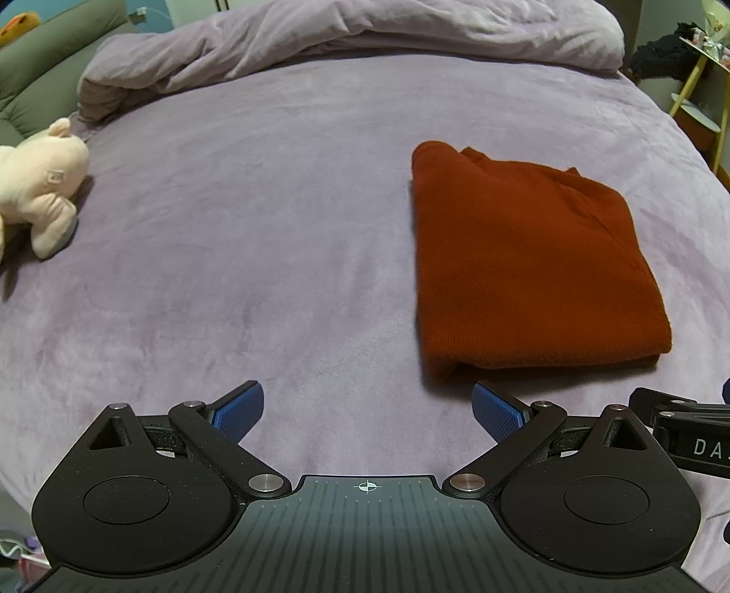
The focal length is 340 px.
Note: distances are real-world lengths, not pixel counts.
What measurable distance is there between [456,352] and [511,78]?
62.6 centimetres

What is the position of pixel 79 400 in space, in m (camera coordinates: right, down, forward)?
(-0.301, 0.103, 0.254)

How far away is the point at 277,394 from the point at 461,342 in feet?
0.462

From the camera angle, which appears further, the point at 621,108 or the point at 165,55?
the point at 165,55

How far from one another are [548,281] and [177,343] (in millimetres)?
319

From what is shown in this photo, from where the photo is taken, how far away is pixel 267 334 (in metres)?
0.280

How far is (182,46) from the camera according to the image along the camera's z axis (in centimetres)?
61.7

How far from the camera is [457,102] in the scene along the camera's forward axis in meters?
0.474

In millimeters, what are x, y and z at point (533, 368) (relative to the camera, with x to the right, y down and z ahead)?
(127, 50, 234)

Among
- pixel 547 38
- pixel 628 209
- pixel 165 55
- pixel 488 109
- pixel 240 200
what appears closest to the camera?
pixel 628 209

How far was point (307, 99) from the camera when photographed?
533 mm

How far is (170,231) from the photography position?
0.374m

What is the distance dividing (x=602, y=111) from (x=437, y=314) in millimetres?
592

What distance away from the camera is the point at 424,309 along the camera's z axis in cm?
24.2

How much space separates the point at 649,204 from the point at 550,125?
0.654 feet

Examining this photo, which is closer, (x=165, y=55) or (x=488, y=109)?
(x=488, y=109)

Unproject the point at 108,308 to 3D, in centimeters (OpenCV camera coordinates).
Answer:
(-30.0, 0.6, 31.7)

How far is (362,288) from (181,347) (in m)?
0.176

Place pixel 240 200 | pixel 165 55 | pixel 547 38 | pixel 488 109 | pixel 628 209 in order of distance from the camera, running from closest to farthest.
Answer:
pixel 628 209 → pixel 240 200 → pixel 488 109 → pixel 547 38 → pixel 165 55

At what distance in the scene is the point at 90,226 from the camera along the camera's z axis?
41.4cm

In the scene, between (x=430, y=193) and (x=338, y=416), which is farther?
(x=430, y=193)

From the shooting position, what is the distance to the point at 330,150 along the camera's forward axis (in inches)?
16.63

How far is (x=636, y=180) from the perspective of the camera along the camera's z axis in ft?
1.133
